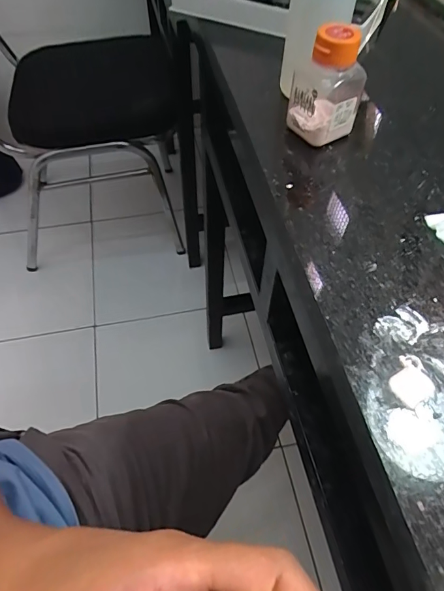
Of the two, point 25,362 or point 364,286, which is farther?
point 25,362

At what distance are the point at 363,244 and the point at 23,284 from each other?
4.305ft

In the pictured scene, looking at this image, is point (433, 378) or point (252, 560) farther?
point (433, 378)

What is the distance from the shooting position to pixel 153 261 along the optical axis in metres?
1.265

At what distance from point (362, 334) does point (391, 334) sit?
1.6 centimetres

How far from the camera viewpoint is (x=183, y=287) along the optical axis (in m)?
1.282

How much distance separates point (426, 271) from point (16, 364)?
1.081 m

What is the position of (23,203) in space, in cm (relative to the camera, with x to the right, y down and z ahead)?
(-64.3, -29.9, 133.5)

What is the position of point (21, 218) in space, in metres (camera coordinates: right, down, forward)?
(-0.636, -0.244, 1.312)

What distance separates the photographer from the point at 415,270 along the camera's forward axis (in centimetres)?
24.9

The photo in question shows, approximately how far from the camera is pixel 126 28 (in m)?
1.460

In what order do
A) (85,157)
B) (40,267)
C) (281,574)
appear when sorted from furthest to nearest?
(40,267) → (85,157) → (281,574)

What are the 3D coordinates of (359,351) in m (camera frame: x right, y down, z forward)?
(0.072, 0.030, 0.216)

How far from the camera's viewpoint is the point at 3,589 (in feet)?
0.451

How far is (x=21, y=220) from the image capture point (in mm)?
1308

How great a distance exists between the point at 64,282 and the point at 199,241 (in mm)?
493

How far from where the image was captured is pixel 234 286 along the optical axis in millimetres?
1191

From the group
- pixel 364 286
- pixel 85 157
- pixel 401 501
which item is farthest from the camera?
pixel 85 157

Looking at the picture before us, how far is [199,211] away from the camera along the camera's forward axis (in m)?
1.064

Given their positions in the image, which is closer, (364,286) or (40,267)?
(364,286)

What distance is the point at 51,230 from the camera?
132.0 centimetres

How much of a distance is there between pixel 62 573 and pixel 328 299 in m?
0.176

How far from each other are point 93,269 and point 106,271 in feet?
0.133
